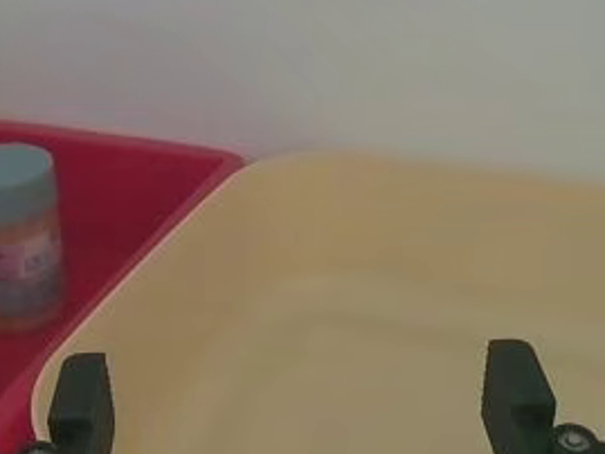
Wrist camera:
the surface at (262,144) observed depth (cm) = 45.0
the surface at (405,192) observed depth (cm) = 41.9
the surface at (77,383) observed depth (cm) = 16.4
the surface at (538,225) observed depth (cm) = 40.7
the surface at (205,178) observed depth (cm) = 44.3
